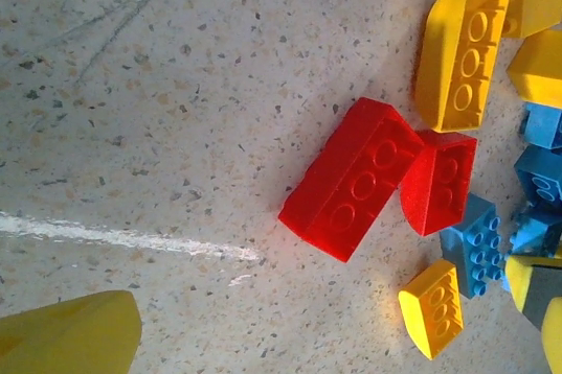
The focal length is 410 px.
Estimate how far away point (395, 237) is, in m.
0.231
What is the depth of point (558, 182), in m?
0.262
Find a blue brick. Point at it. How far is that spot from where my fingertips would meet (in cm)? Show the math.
Where the fingertips would meet: pixel (339, 316), depth ~ 9.3 cm
Blue brick: pixel (470, 244), depth ~ 24.6 cm
Forward = object depth - fingertip depth = 24.6 - 9.3 = 15.3 cm
Right of the fingertips ~ 8.1 cm
Down from the fingertips ~ 1.3 cm
Total distance = sqrt(forward**2 + right**2 + down**2) = sqrt(15.3**2 + 8.1**2 + 1.3**2) = 17.4 cm
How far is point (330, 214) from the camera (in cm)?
16.5
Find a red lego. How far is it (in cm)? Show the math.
Pixel: (367, 156)
Edge pixels: (308, 242), (396, 111)
Size in the image = sqrt((396 - 308)**2 + (242 - 111)**2) = 158 px
Actual size ~ 6.3 cm
Depth = focal length * actual size / size in the image = 410 * 6.3 / 158 = 16.3 cm
